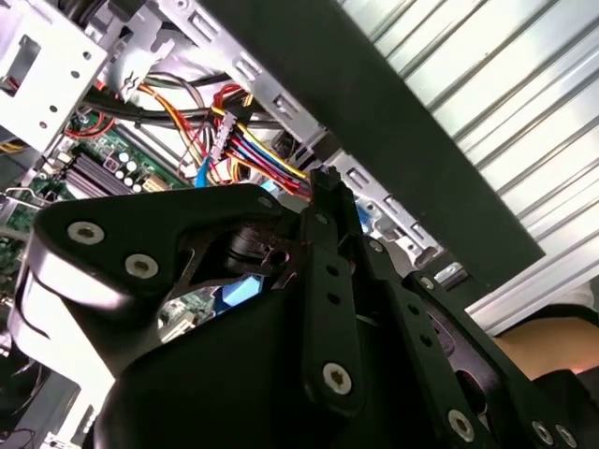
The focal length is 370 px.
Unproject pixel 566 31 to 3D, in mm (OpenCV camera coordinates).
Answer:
(218, -155, 298)

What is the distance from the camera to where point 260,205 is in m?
0.111

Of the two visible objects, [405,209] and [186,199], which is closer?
[186,199]

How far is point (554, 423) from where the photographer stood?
84mm

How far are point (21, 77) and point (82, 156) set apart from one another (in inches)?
6.86

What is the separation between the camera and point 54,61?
0.502ft

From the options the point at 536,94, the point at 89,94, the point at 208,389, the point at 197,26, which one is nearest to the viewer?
the point at 208,389

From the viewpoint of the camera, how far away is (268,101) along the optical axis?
0.157 metres

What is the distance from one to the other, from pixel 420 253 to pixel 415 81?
0.177 metres

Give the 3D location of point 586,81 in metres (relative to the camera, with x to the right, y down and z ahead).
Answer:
(0.250, -0.122, 0.318)

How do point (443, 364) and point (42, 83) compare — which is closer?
point (443, 364)

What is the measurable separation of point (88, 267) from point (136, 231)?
1.4cm

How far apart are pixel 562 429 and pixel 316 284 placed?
0.065m

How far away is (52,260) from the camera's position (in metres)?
0.065

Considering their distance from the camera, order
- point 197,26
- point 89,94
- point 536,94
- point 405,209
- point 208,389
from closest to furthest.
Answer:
point 208,389 → point 197,26 → point 405,209 → point 89,94 → point 536,94

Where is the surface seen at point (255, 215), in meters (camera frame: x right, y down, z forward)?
(-0.012, -0.002, 0.107)

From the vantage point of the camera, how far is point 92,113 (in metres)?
0.309

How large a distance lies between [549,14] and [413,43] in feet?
0.354

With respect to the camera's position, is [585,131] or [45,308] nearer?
[45,308]

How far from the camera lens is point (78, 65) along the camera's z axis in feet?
0.505

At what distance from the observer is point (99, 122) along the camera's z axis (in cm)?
29.6

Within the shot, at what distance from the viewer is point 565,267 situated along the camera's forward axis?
417 mm

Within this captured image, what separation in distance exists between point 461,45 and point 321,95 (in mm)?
217
